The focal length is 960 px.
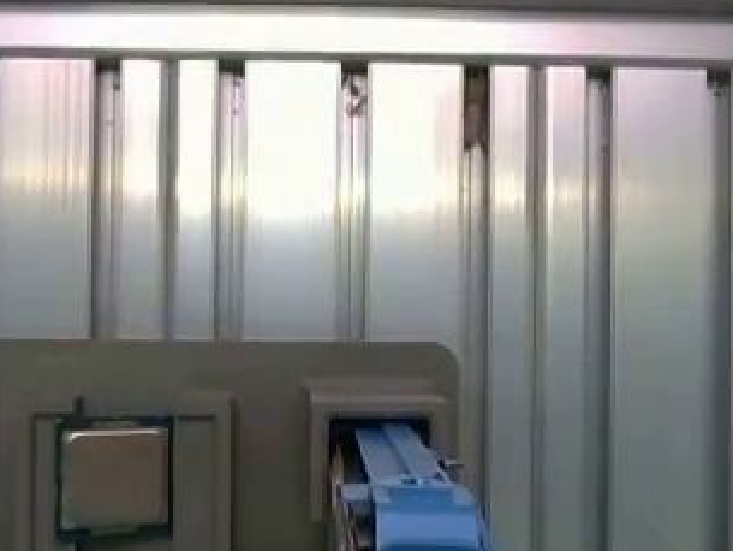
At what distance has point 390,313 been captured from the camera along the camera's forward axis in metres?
0.310

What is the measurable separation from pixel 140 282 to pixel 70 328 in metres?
0.027

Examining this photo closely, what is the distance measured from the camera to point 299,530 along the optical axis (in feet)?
0.969

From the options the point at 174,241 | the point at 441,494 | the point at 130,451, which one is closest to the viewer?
the point at 441,494

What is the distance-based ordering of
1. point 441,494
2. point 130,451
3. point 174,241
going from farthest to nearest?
1. point 174,241
2. point 130,451
3. point 441,494

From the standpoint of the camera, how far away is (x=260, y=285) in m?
0.307

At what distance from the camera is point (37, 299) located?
30.2 cm

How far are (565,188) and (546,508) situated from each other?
0.104 m

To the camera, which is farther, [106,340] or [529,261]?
[529,261]

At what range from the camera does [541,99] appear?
31.6 centimetres

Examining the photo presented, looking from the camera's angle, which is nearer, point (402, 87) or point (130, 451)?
point (130, 451)

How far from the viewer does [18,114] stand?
0.303 m

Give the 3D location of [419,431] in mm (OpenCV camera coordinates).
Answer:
(15, 44, 268)

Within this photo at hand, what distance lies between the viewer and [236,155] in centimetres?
31.2

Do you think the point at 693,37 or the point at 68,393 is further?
the point at 693,37

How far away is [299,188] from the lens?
1.016 ft

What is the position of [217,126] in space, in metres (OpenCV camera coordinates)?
(-0.049, -0.048, 0.309)

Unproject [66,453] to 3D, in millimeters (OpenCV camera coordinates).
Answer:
(-90, 53, 281)

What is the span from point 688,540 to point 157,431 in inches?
6.90

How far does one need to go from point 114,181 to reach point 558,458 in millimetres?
170

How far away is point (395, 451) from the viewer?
22.5 cm

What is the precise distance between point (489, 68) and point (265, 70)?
0.073 metres

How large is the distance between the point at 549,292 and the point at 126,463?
14.5 cm
